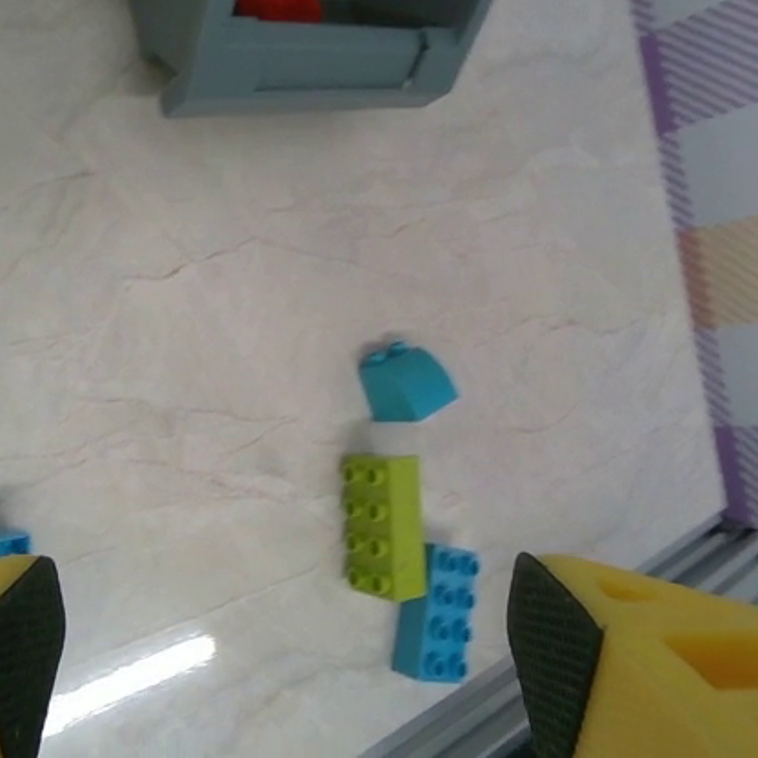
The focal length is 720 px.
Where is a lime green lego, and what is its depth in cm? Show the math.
Pixel: (382, 486)
Edges: (381, 457), (386, 597)
Span in the image = sqrt((386 - 381)^2 + (597 - 457)^2) = 140 px
Physical span: about 6.2 cm
Distance = focal length * physical span / span in the image = 720 * 6.2 / 140 = 31.9 cm
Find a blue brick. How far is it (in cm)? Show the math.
Pixel: (433, 626)
Edges: (427, 681), (446, 546)
Span in the image = sqrt((446 - 427)^2 + (681 - 546)^2) = 136 px
Physical span: about 6.3 cm
Distance = focal length * physical span / span in the image = 720 * 6.3 / 136 = 33.4 cm
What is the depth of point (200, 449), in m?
0.303
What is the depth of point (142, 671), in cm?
27.8
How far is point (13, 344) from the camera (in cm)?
26.4
